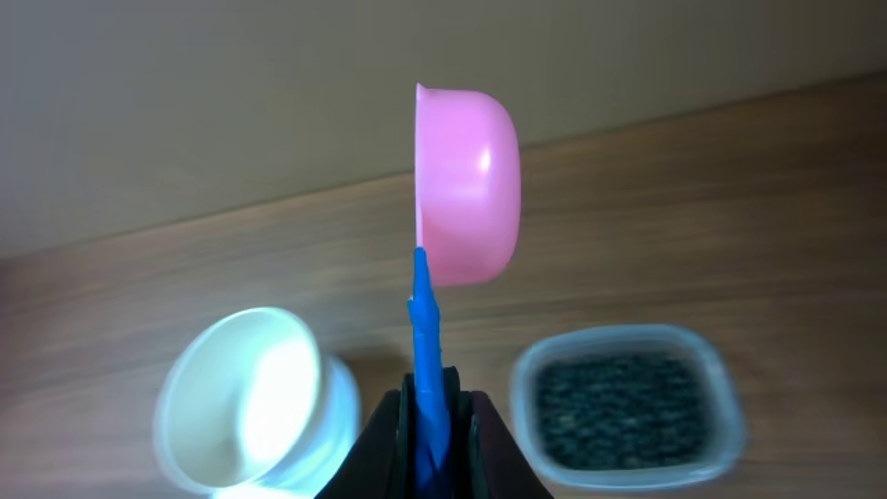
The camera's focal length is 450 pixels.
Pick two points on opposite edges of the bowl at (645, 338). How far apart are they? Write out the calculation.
Real size ≈ 16.4 cm
Edge pixels: (513, 413), (737, 403)
Size in pixels = √((737 - 513)² + (413 - 403)²) = 224 px
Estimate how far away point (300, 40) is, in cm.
46.6
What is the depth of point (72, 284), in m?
0.730
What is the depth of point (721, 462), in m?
0.311
